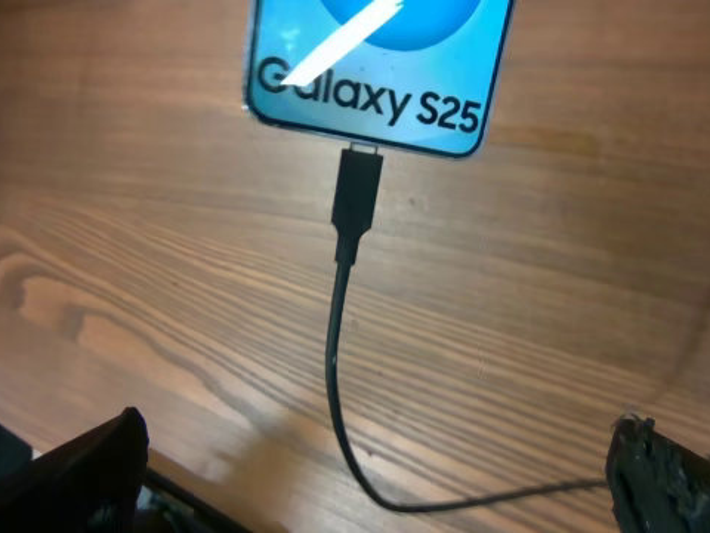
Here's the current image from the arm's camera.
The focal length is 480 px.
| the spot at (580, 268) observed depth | 11.6 in |
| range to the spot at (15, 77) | 25.0 in |
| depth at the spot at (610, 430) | 11.1 in |
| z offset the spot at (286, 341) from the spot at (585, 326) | 4.4 in |
